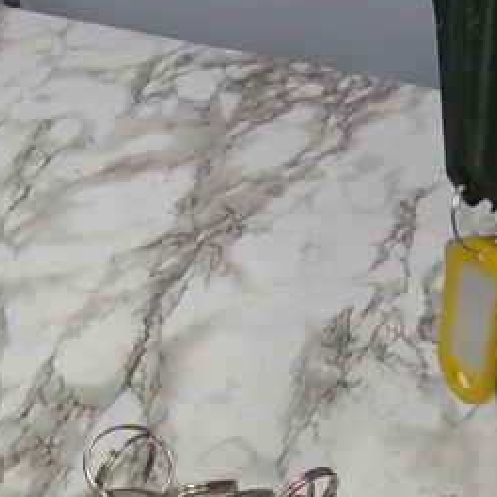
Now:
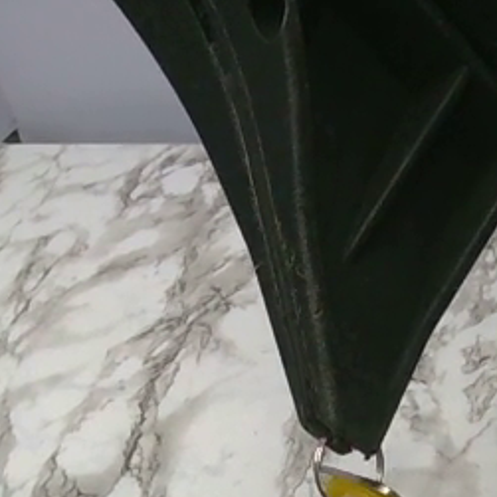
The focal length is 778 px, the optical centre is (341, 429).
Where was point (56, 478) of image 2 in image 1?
[52, 383]
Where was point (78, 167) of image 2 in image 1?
[86, 48]
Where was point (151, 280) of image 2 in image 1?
[161, 188]
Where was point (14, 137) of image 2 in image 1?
[14, 0]
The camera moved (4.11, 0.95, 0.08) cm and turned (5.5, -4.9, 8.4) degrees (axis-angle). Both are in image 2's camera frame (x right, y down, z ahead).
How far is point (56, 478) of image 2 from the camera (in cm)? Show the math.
In image 1: (52, 383)
Lens distortion: small
Without the rotation = (52, 383) rotated by (-5.5, 4.9, -8.4) degrees = (127, 495)
Shift in x = 127 - 56 = 71 px
Pixels from centre = 127 - 341 = -214 px
Depth = (focal length × move right - pixels from centre × move ahead) / shift = (778 × 4.11 - (-214) × 0.08) / 71 = (3197.58 - (-17.12)) / 71 = 3214.7 / 71 = 45.3 cm
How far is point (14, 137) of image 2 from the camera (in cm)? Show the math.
In image 1: (14, 0)
Lens distortion: too large to triangulate
Depth by eye ≈ 87.9 cm
